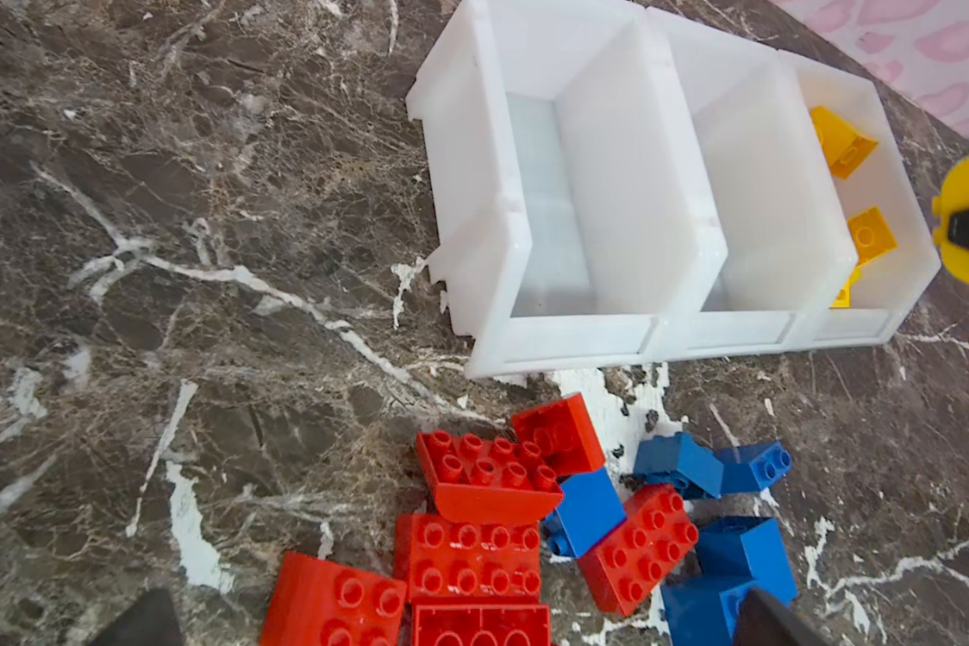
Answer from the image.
[request] If this photo were printed and then turned round through a full circle, which side would the blue brick at pixel (676, 459) be on, left or right?
[reply] right
[request] To approach the blue brick at pixel (676, 459), should a gripper at the image's centre head left or right in the picture?
[reply] right
